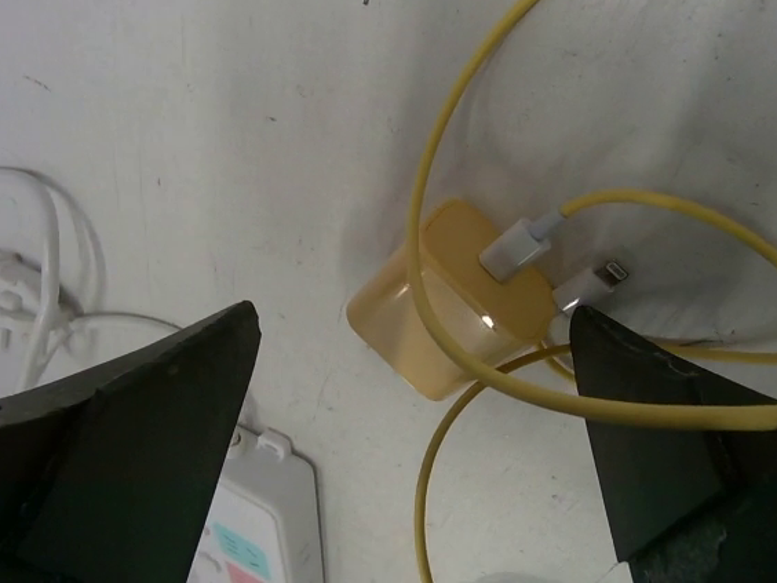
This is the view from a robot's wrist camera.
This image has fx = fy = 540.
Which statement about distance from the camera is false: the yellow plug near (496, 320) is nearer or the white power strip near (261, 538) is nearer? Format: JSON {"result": "the white power strip is nearer"}
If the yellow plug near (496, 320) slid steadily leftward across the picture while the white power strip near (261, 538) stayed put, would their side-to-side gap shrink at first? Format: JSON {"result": "yes"}
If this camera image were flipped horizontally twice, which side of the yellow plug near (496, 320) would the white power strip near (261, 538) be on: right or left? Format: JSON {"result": "left"}
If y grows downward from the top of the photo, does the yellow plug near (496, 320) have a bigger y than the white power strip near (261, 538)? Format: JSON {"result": "no"}
